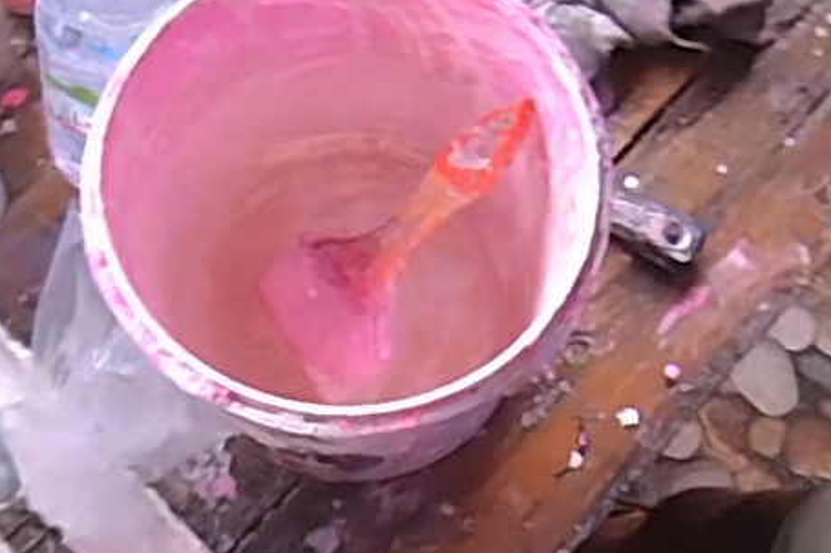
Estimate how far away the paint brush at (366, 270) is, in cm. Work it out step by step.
Opposite edges: (524, 99), (343, 401)
Physical size parallel to the image plane ≈ 15.4 cm
Apparent size = √((524 − 343)² + (401 − 99)²) = 352 px
Focal length ≈ 1030 px
Distance = focal length × physical size / apparent size = 1030 × 15.4 / 352 = 45.1 cm
